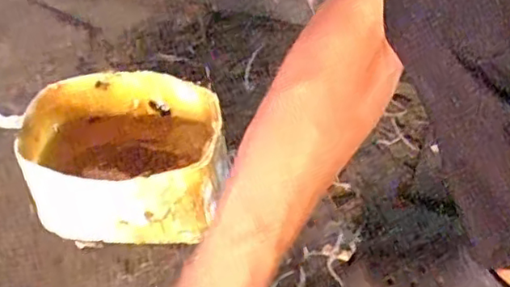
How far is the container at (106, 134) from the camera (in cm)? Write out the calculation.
Opposite edges: (15, 158), (228, 158)
Physical size: about 21.9 cm
Size in pixels = 228 - 15 = 213 px
Focal length: about 600 px
Distance from the camera = focal length * physical size / size in pixels = 600 * 21.9 / 213 = 61.7 cm
